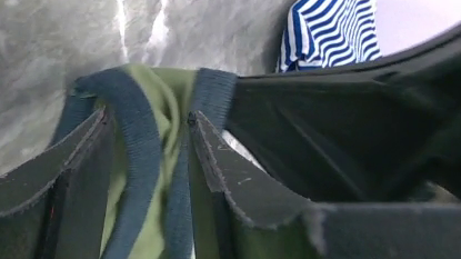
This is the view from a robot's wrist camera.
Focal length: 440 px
Query: From the middle of the image, which direction, left or right, should a sideways sweep go so that it meets the fabric at 148,237 on its way to the border?
Result: left
Query: If the robot was trying to centre the striped cloth at 330,29, did its aim overshoot to the left?
Result: yes
